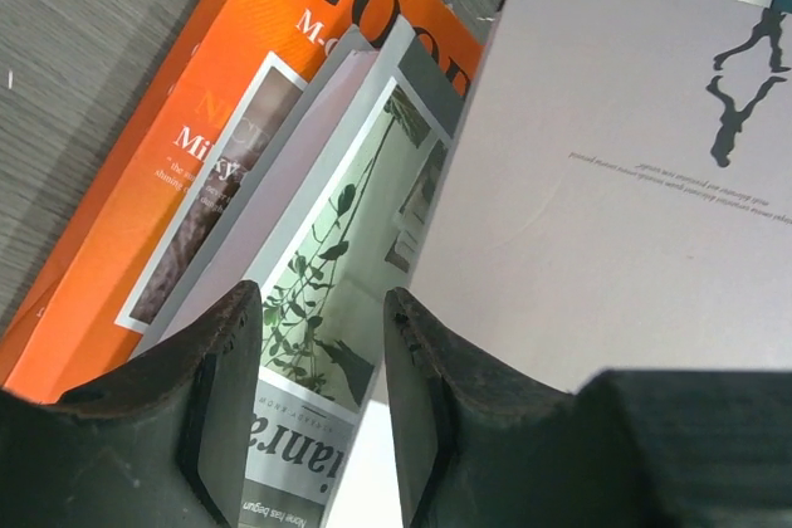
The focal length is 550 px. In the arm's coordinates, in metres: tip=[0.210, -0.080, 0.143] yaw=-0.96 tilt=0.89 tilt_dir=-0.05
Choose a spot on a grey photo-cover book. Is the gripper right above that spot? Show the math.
Grey photo-cover book: pixel (337, 214)
Spot straight below the gripper: (173, 230)
Gap right in the picture ≈ 0.057 m
Gap up in the picture ≈ 0.006 m
Picture right, in the arm's axes = (cos(yaw), sin(yaw)) = (cos(-0.96), sin(-0.96)) = (0.574, -0.819)
Picture up, in the arm's axes = (-sin(yaw), cos(yaw)) = (0.819, 0.574)
Move = gap right × picture right + gap up × picture up = 0.057 × (0.574, -0.819) + 0.006 × (0.819, 0.574) = (0.038, -0.043) m
Goal = tip + move = (0.210, -0.080) + (0.038, -0.043) = (0.248, -0.123) m
Length of the move = √(0.038² + (-0.043)²) = 0.057 m
Lined up (within 0.02 m)? 0.057 ≥ 0.02, so no
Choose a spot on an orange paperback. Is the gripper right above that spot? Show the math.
Orange paperback: pixel (161, 151)
Spot straight below the gripper: (173, 230)
Gap right in the picture ≈ -0.004 m
Gap up in the picture ≈ 0.033 m
Picture right, in the arm's axes = (cos(yaw), sin(yaw)) = (cos(-0.96), sin(-0.96)) = (0.574, -0.819)
Picture up, in the arm's axes = (-sin(yaw), cos(yaw)) = (0.819, 0.574)
Move = gap right × picture right + gap up × picture up = -0.004 × (0.574, -0.819) + 0.033 × (0.819, 0.574) = (0.025, 0.022) m
Goal = tip + move = (0.210, -0.080) + (0.025, 0.022) = (0.235, -0.058) m
Length of the move = √(0.025² + 0.022²) = 0.033 m
Lined up (within 0.02 m)? 0.033 ≥ 0.02, so no
